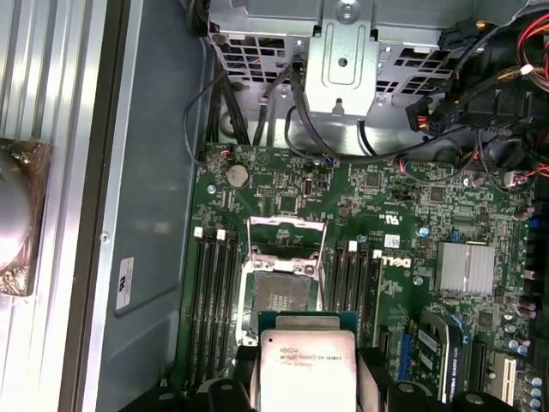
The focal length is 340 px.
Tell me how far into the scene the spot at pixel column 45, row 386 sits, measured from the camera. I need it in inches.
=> 14
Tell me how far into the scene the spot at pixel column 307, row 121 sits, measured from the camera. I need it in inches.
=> 10
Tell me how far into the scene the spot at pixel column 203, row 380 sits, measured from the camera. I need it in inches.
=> 12
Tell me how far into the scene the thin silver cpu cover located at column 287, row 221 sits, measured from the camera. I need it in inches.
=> 12
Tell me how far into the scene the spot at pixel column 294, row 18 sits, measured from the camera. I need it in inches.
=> 9
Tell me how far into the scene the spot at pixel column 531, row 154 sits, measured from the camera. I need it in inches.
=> 10
